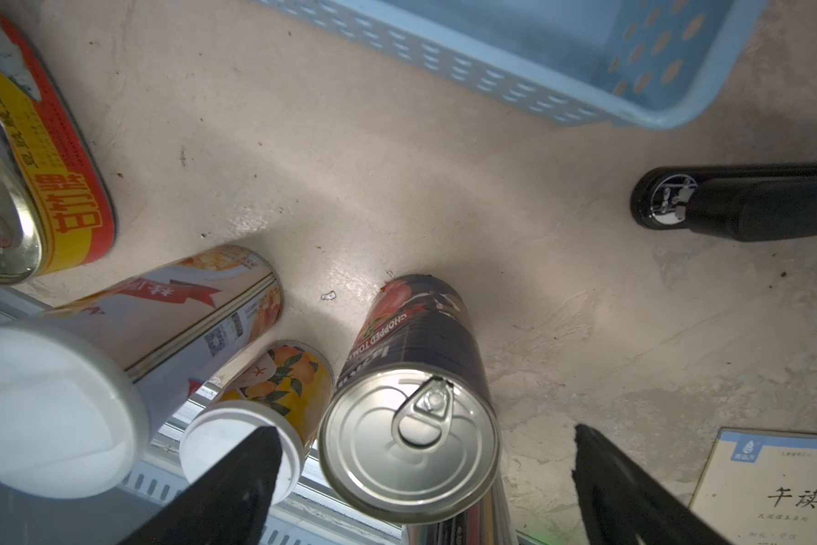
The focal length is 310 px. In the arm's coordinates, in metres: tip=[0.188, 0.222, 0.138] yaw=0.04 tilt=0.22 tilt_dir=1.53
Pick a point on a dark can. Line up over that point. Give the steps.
Dark can: pixel (410, 448)
Spot straight below the gripper: (426, 395)
Offset right in the image ≈ -0.006 m
Offset up in the image ≈ -0.023 m
Image right, in the arm's axes = (cos(yaw), sin(yaw)) = (cos(0.04), sin(0.04)) = (0.999, 0.040)
Image up, in the arm's axes = (-sin(yaw), cos(yaw)) = (-0.040, 0.999)
Move = offset right × image right + offset up × image up = -0.006 × (0.999, 0.040) + (-0.023) × (-0.040, 0.999) = (-0.005, -0.023) m
New position = tip + move = (0.188, 0.222) + (-0.005, -0.023) = (0.183, 0.199) m
Length of the move = √((-0.005)² + (-0.023)²) = 0.024 m
Already lined up (within 0.02 m)? 0.024 ≥ 0.02, so no
